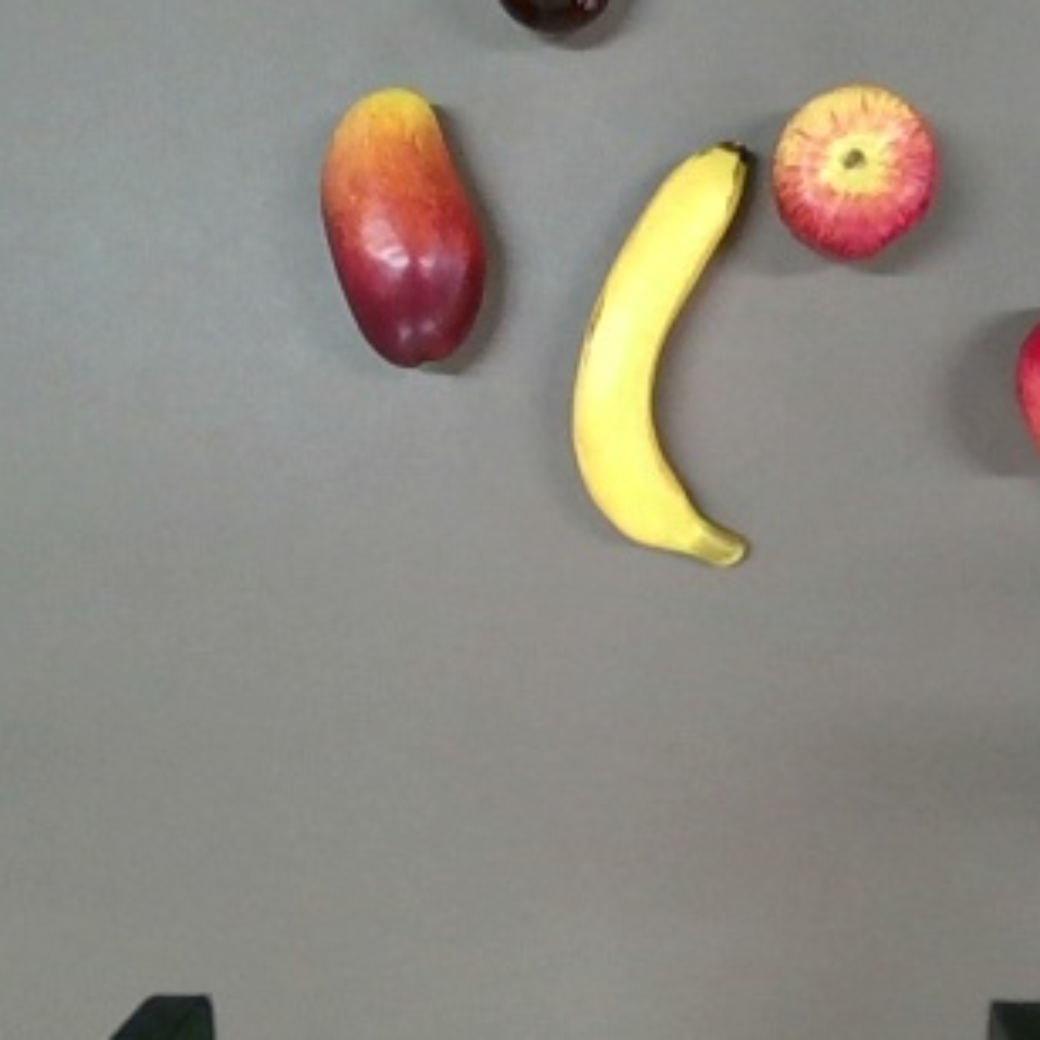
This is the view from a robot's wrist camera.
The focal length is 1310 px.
[INFO] the apple at x=855, y=146 width (real): 70 millimeters
[INFO] measured distance the banana at x=629, y=477 to the apple at x=855, y=146: 174 millimeters
